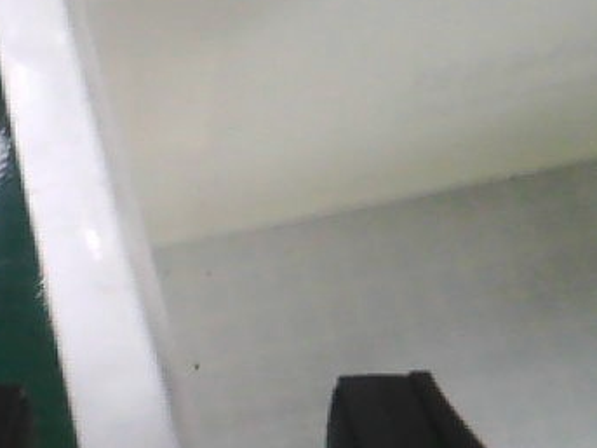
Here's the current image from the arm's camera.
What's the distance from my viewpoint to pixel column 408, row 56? Somewhere near 11.5 inches.
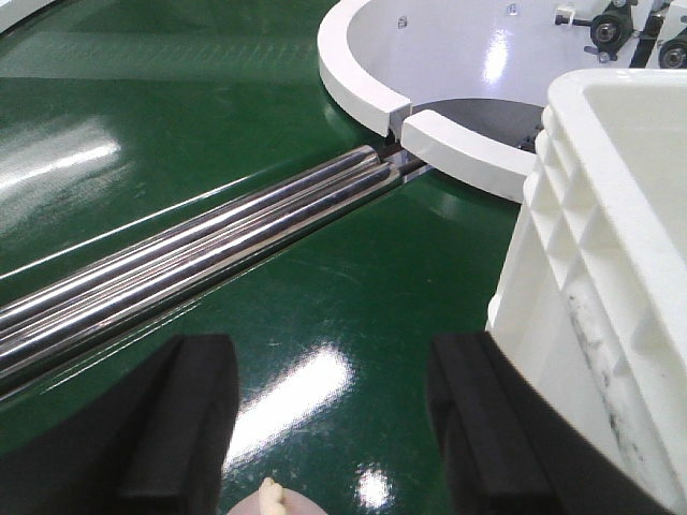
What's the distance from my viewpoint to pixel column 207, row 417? Somewhere near 3.5 inches.
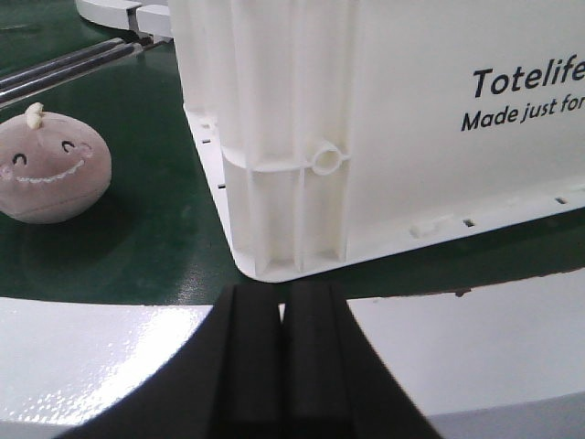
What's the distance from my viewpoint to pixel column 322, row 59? Somewhere near 8.3 inches.
